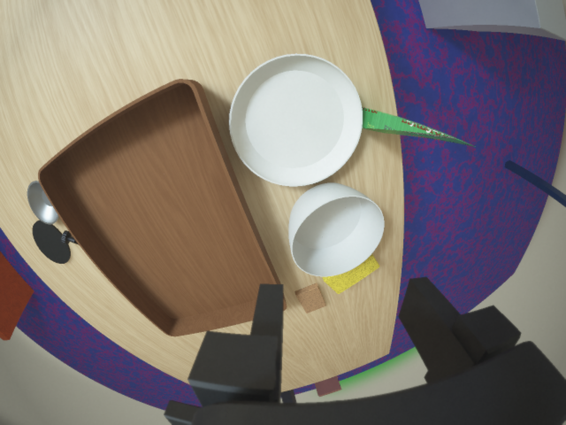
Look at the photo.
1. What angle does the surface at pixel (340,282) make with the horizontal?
roughly 0 degrees
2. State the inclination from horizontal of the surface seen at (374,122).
roughly 90 degrees
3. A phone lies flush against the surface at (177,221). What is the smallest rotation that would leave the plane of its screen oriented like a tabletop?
roughly 0 degrees
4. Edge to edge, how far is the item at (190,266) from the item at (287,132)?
roughly 1.3 centimeters
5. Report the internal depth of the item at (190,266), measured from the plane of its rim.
roughly 4.4 centimeters
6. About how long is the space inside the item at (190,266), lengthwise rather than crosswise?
roughly 39.0 centimeters
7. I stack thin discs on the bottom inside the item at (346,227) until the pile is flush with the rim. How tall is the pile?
roughly 5.6 centimeters
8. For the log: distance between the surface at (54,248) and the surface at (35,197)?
roughly 11.6 centimeters
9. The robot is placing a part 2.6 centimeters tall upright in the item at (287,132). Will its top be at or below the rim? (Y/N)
N
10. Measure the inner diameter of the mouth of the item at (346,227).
roughly 13.9 centimeters
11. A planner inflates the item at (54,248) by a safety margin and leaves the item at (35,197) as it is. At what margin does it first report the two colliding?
roughly 2.3 centimeters
